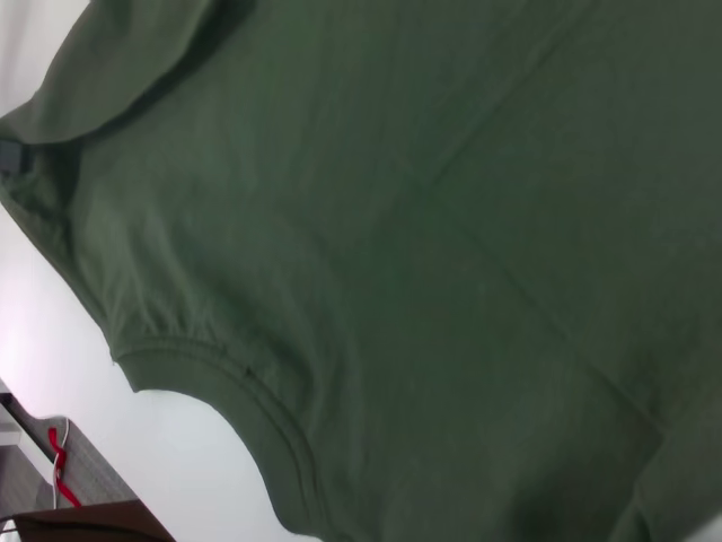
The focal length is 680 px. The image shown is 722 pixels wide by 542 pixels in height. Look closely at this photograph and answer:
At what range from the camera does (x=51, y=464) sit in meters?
2.224

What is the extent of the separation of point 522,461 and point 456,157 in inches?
4.26

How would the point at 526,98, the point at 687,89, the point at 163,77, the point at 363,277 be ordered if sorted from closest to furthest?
the point at 687,89, the point at 526,98, the point at 363,277, the point at 163,77

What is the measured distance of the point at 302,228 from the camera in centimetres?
29.9

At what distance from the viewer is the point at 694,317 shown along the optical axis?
19.2 cm

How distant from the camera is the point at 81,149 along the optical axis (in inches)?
17.29

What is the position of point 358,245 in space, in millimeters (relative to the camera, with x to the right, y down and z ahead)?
(-4, -11, 278)

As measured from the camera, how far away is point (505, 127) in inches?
9.35

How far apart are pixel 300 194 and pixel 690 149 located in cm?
16.2

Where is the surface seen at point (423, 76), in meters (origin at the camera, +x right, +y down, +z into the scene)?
(0.022, -0.076, 0.264)

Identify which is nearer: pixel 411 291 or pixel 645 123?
pixel 645 123

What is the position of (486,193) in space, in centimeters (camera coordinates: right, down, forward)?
(4.2, -2.8, 24.0)

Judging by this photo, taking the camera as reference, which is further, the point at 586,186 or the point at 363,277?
the point at 363,277

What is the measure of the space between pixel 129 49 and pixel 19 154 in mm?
108

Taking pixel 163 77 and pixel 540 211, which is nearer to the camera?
pixel 540 211

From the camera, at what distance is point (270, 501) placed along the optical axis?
29.7cm

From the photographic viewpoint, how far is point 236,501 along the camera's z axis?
310 mm

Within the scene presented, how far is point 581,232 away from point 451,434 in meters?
0.082

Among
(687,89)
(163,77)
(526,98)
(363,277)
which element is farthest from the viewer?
(163,77)

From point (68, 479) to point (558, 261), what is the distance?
7.342 feet

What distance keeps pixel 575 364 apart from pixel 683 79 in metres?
0.089

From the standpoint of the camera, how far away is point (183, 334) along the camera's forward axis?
13.63 inches

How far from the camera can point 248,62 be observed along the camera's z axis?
33.8cm
